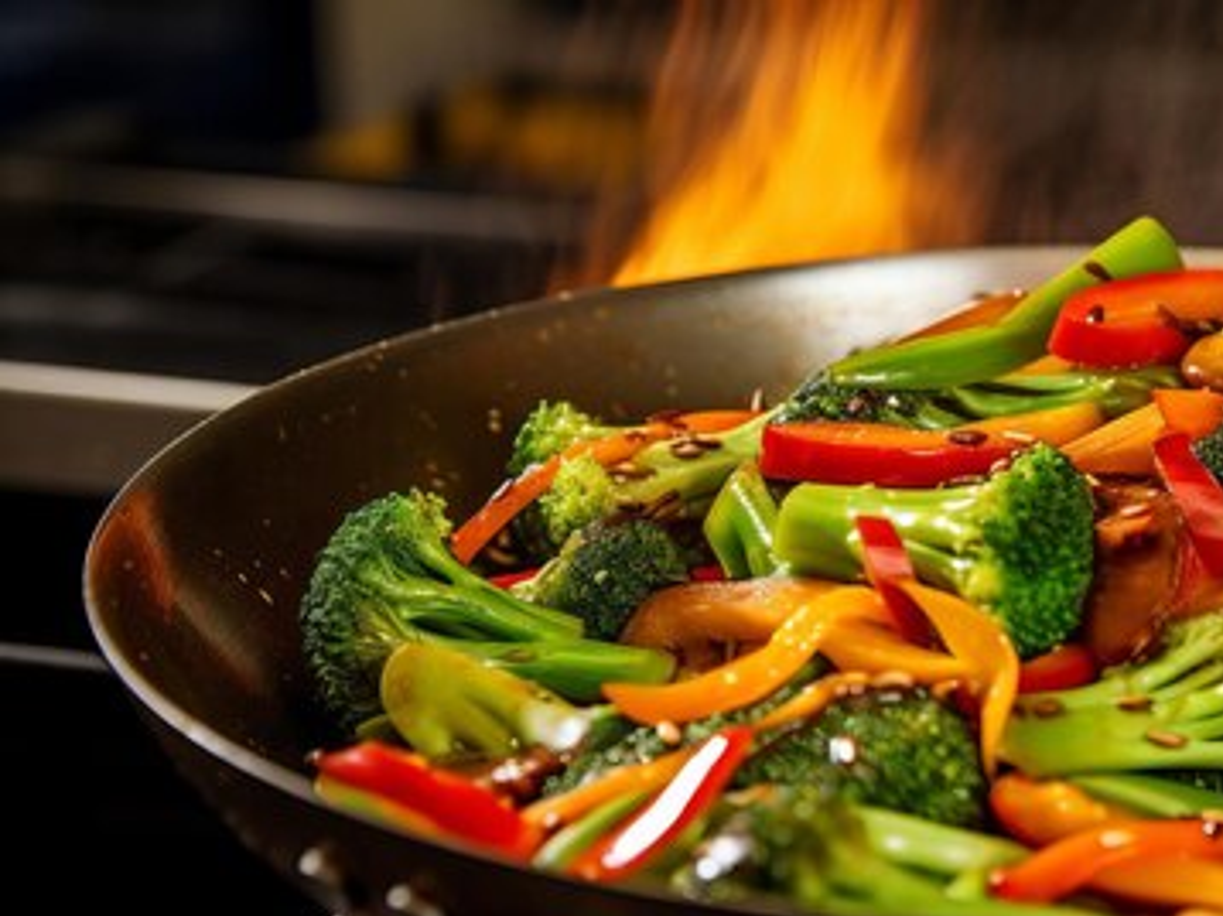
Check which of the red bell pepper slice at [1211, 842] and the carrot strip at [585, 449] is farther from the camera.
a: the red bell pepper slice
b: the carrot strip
b

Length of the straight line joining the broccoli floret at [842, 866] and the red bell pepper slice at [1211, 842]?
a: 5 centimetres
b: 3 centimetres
a

